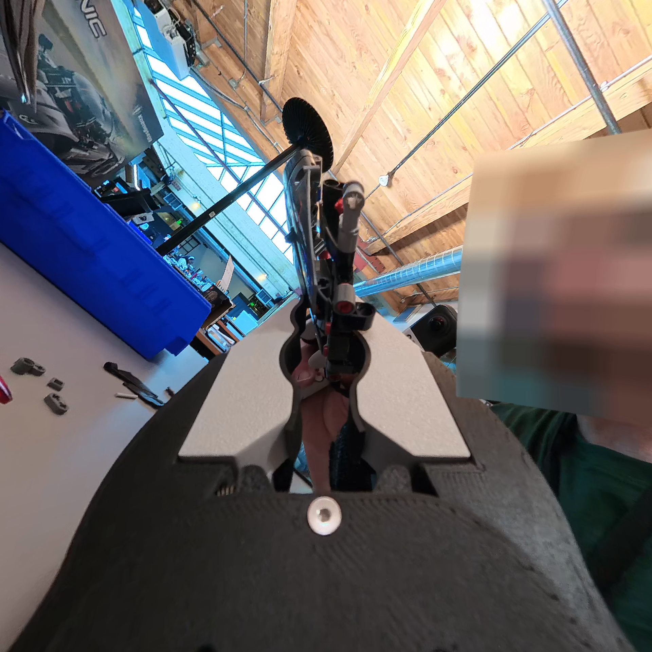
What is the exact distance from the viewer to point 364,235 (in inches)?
182.98

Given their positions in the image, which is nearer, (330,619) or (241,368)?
(330,619)

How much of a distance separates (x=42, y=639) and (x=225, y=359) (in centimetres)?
6.2

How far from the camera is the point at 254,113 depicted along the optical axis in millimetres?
4154

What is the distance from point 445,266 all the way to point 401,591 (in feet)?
9.58

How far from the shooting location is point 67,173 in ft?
0.98

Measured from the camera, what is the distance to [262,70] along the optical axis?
12.364 feet

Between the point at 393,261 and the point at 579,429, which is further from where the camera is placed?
the point at 393,261

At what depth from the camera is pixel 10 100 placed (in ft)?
0.96

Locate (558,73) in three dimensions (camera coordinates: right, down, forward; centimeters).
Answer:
(154.5, -168.0, 182.0)

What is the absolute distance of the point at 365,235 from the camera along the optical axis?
4648 mm

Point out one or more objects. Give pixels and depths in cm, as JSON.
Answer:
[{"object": "model", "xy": [324, 247], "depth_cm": 11.1}, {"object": "timber ceiling", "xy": [458, 70], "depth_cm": 218.8}]

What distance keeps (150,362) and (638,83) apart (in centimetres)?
255.2

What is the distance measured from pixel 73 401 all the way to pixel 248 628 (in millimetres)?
222

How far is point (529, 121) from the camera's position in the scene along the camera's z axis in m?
2.11

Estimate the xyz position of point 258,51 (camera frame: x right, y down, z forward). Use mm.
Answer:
(-872, -3566, 3557)

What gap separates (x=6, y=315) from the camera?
205 millimetres

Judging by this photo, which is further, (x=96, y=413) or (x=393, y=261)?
(x=393, y=261)
